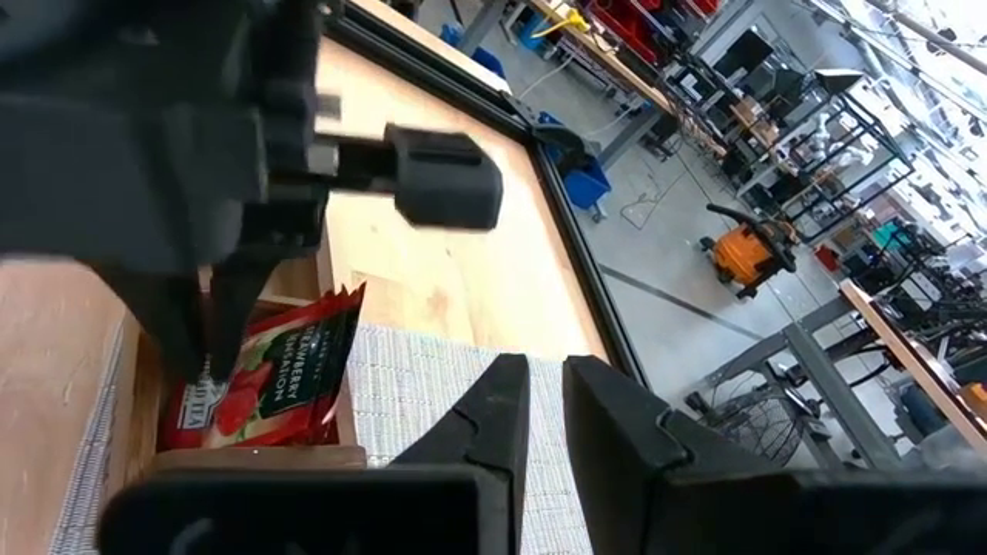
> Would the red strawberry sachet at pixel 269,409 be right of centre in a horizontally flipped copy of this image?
Yes
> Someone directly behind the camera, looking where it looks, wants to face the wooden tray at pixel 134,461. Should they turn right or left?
Left
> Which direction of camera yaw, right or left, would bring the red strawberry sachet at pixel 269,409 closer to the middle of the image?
Left
